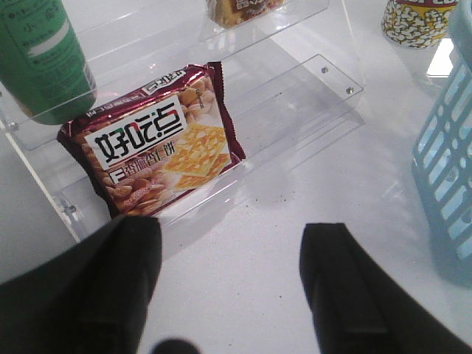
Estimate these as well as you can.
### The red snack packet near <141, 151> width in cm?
About 13.8 cm

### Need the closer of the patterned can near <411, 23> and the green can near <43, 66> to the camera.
The green can

